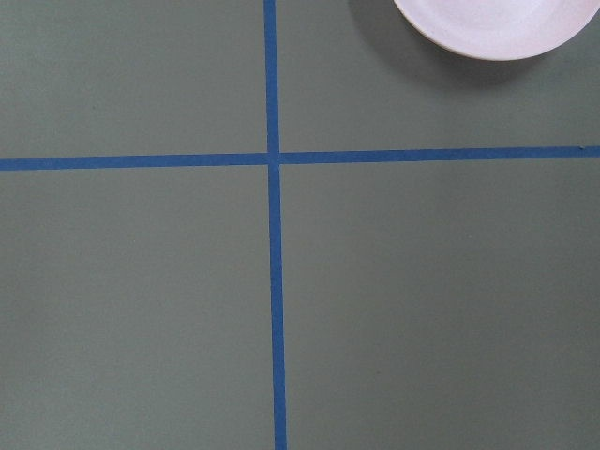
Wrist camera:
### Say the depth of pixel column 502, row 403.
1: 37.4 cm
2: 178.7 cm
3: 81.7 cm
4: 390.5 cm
1

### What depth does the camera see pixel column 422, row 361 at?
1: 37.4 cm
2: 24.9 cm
1

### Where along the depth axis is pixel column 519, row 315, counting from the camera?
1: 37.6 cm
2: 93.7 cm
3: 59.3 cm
1

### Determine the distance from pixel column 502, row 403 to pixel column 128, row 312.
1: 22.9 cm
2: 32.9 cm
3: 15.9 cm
2

